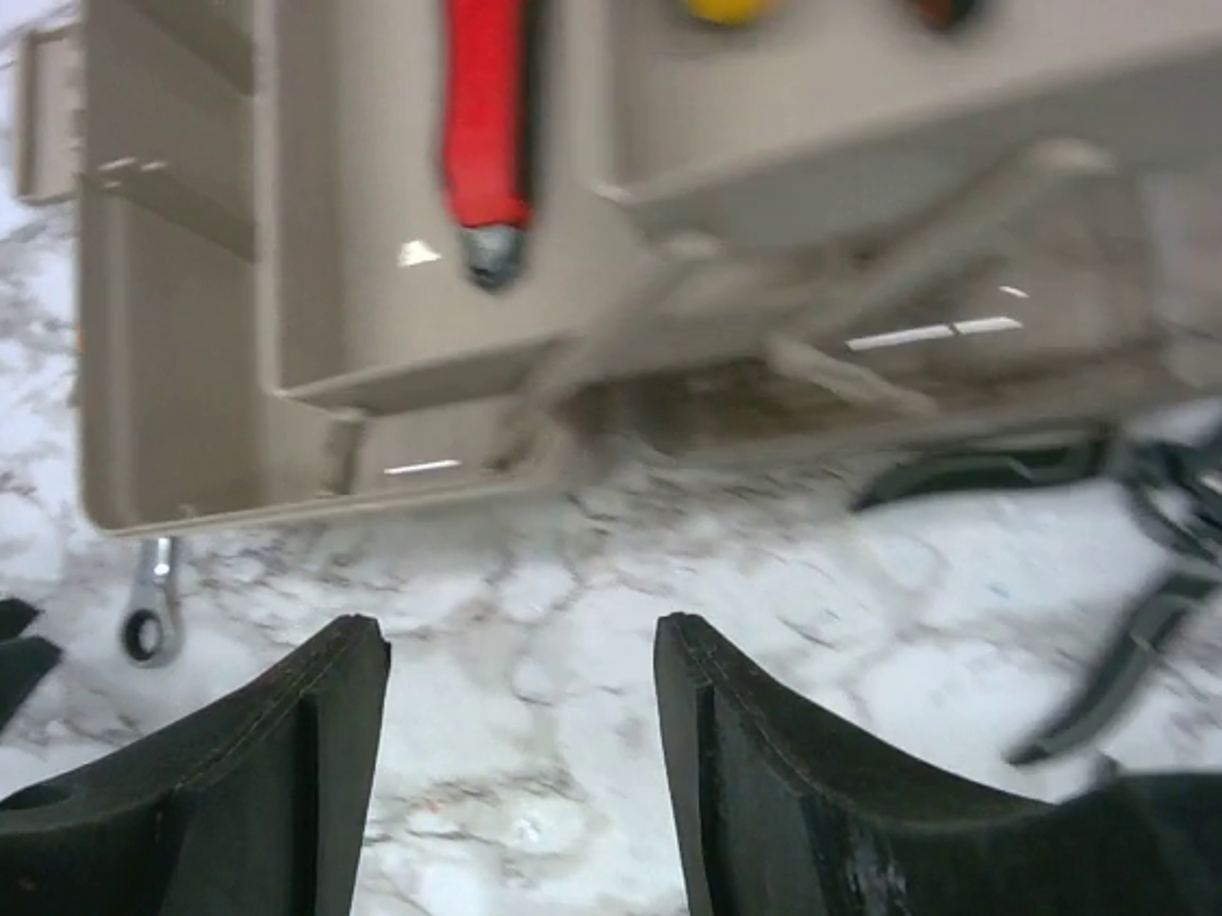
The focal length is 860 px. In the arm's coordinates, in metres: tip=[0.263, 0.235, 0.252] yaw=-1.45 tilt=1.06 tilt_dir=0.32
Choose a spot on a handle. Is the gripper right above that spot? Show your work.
Handle: pixel (493, 55)
Going straight down, the gripper lands at: (726, 649)
Error right in the picture: about -0.040 m
Error up in the picture: about 0.185 m
Picture right, in the arm's axes = (cos(yaw), sin(yaw)) = (cos(-1.45), sin(-1.45)) = (0.121, -0.993)
Picture up, in the arm's axes = (-sin(yaw), cos(yaw)) = (0.993, 0.121)
Move = error right * picture right + error up * picture up = -0.040 * (0.121, -0.993) + 0.185 * (0.993, 0.121) = (0.179, 0.062) m
Target = tip + move = (0.263, 0.235) + (0.179, 0.062) = (0.442, 0.297) m
Length of the move = sqrt(0.179^2 + 0.062^2) = 0.189 m
Lined up (within 0.02 m)? 0.189 >= 0.02, so no
